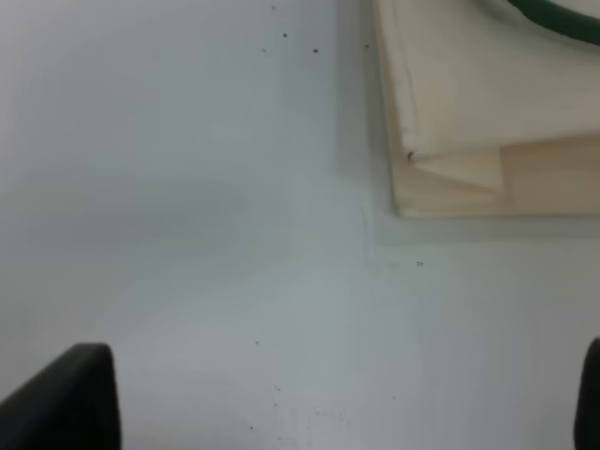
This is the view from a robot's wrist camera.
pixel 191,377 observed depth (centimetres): 38
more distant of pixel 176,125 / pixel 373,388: pixel 176,125
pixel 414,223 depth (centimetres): 42
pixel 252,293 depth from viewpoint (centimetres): 40
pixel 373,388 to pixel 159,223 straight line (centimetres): 15
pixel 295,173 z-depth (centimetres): 44
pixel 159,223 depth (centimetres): 42
